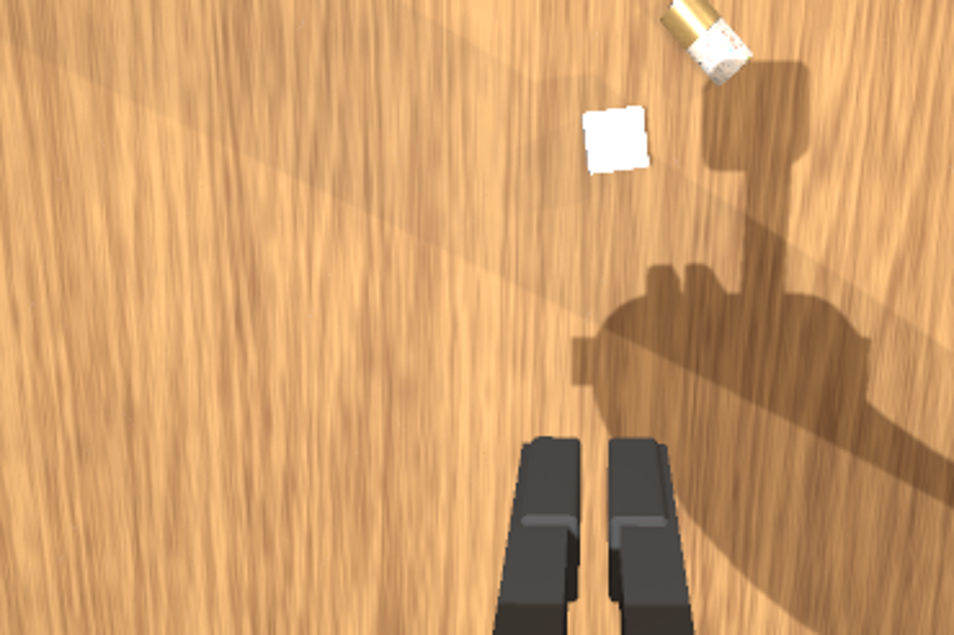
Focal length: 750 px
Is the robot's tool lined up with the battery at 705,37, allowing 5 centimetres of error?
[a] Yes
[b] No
b
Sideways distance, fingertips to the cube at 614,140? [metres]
0.010 metres right.
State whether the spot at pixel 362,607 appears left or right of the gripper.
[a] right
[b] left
b
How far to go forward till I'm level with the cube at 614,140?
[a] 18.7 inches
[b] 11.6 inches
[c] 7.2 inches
b
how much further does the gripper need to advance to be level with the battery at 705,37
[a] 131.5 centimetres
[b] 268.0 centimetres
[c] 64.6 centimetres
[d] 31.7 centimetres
d
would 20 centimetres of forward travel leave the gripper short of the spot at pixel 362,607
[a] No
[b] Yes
b
